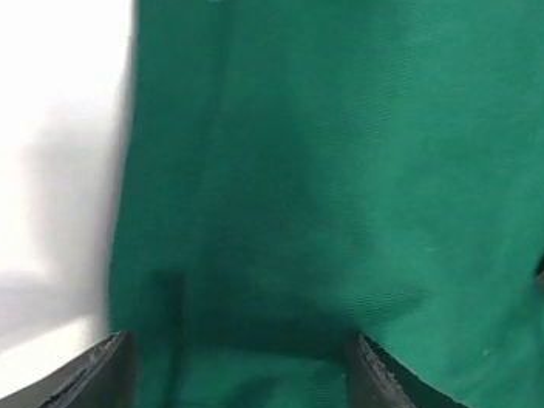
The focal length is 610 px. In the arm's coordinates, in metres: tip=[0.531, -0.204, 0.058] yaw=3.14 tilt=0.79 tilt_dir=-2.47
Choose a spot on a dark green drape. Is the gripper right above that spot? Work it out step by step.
Dark green drape: at (390, 132)
Where the gripper would land: (232, 337)
Error right in the image ≈ 0.038 m
Error up in the image ≈ 0.048 m
Image right, in the arm's axes = (cos(yaw), sin(yaw)) = (cos(3.14), sin(3.14)) = (-1.000, 0.002)
Image up, in the arm's axes = (-sin(yaw), cos(yaw)) = (-0.002, -1.000)
Move = error right * image right + error up * image up = 0.038 * (-1.000, 0.002) + 0.048 * (-0.002, -1.000) = (-0.038, -0.048) m
Target = tip + move = (0.531, -0.204) + (-0.038, -0.048) = (0.493, -0.252) m
Distance to move = sqrt((-0.038)^2 + (-0.048)^2) = 0.061 m
Lined up (within 0.02 m)? 0.061 >= 0.02, so no
